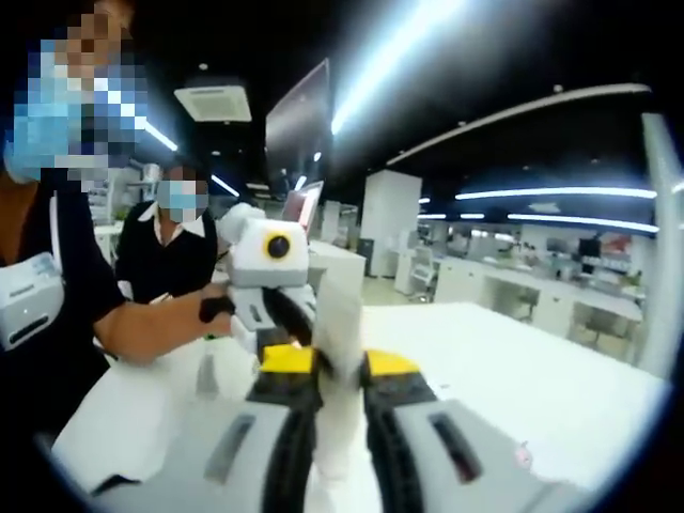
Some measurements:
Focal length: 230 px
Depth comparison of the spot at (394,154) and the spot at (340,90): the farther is the spot at (394,154).
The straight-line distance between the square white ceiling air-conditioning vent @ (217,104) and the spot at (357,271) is 2.77m.
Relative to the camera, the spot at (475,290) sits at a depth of 2.29m.
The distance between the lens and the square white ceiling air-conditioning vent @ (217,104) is 2.11m.
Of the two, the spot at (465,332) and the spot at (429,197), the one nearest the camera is the spot at (465,332).
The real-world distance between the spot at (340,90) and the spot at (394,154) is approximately 2.24m.
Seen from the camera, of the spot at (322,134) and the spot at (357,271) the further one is the spot at (357,271).
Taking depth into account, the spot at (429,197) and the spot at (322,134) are 5.64m apart.
